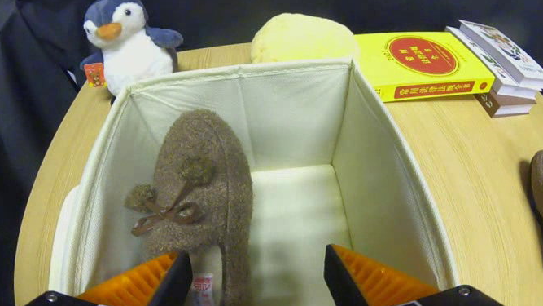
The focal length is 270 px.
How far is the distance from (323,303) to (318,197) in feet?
0.44

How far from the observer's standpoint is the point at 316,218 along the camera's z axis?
0.909ft

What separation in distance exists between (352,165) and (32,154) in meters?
0.87

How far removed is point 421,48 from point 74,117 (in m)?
0.69

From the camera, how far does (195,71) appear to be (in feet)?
0.62

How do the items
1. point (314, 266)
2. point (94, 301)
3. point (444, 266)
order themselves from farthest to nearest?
point (314, 266) → point (444, 266) → point (94, 301)

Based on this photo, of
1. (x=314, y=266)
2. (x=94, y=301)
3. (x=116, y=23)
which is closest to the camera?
(x=94, y=301)

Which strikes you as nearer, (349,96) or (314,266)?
(349,96)

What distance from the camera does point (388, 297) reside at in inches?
3.36

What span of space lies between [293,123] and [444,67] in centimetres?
33.4

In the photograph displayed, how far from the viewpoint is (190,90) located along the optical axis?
199mm

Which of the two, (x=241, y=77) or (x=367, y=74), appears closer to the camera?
(x=241, y=77)

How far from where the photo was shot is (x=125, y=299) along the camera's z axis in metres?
0.08

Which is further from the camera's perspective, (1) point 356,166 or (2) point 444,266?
(1) point 356,166

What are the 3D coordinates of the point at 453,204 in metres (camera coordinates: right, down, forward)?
(0.232, 0.077, 0.278)

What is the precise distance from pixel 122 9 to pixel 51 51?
1.595 ft

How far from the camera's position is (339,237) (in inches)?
10.28

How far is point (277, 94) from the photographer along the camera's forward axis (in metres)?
0.21

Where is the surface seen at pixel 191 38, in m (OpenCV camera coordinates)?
(-0.195, -0.322, 0.583)

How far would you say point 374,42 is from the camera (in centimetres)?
43.0

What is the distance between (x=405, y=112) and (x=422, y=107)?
4.5 centimetres

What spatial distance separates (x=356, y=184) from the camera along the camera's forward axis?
23.2 centimetres

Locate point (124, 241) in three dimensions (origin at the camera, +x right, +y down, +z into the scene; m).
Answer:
(-0.095, 0.068, 0.147)
